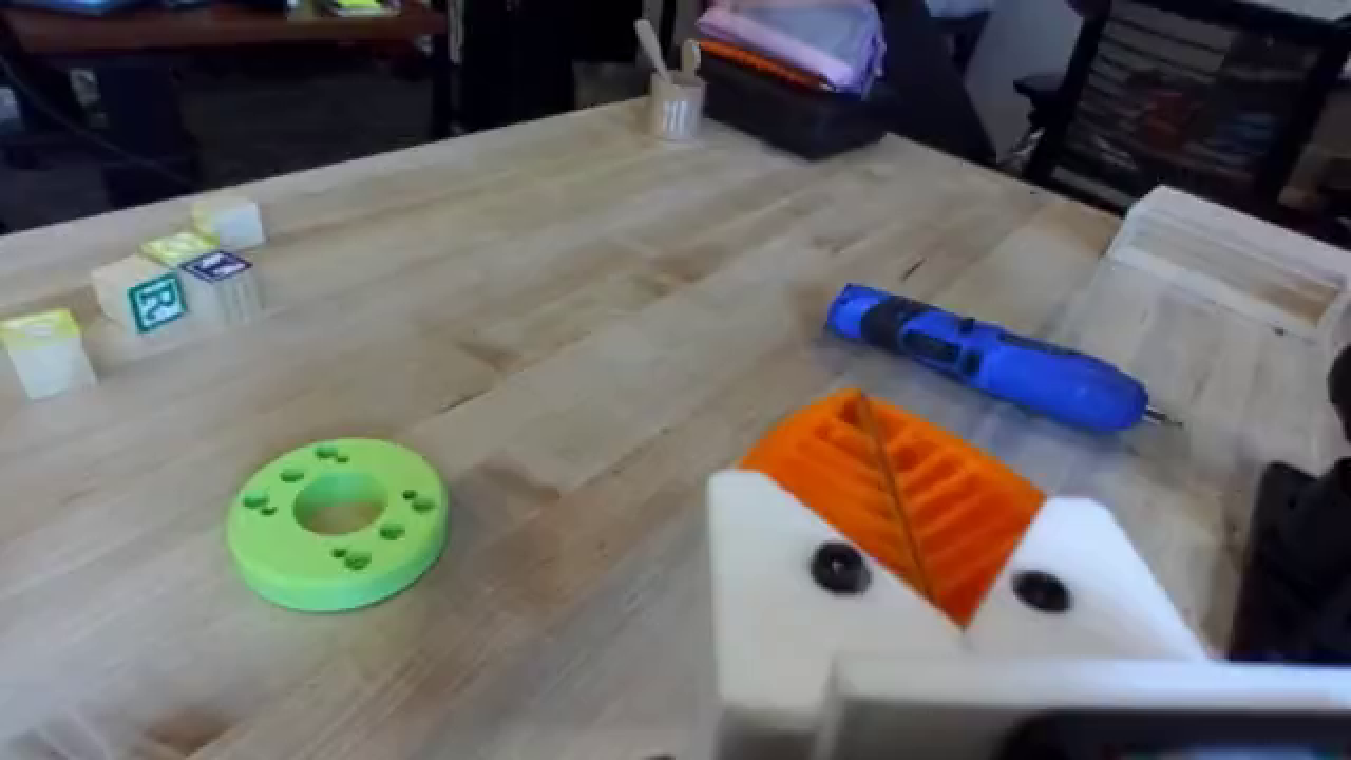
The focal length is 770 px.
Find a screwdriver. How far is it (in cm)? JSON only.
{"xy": [1048, 378], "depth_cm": 49.4}
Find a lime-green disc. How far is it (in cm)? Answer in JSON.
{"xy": [334, 530], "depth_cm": 35.2}
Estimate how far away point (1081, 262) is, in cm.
74.6
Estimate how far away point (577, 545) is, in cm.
37.1
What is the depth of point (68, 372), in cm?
39.8
